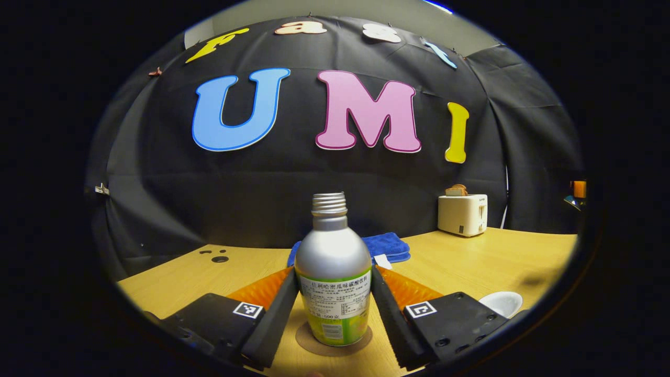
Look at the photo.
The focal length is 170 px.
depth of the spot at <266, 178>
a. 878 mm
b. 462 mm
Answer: b. 462 mm
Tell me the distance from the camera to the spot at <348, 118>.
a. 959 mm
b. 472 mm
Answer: b. 472 mm
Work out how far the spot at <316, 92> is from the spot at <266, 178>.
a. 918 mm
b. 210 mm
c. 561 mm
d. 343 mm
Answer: d. 343 mm
